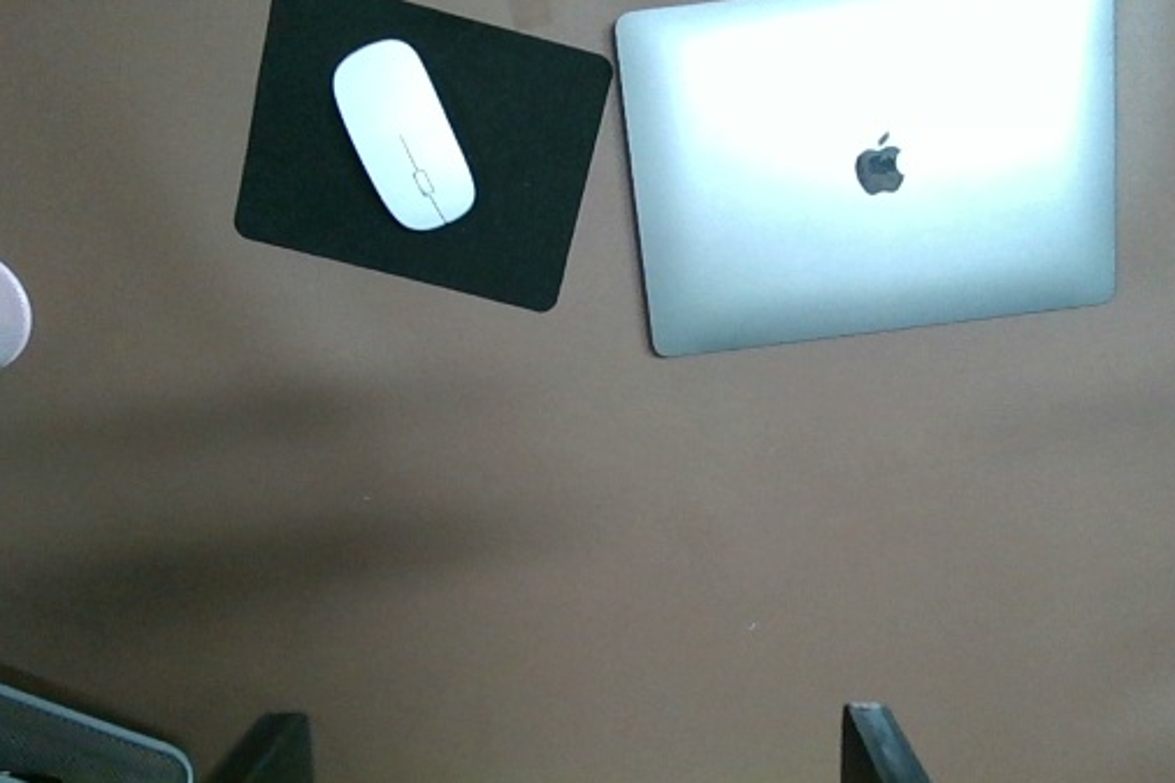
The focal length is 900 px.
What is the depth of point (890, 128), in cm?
55.4
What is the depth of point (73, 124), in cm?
54.4
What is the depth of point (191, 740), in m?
0.636
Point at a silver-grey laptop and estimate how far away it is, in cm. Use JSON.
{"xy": [888, 156], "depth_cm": 55.8}
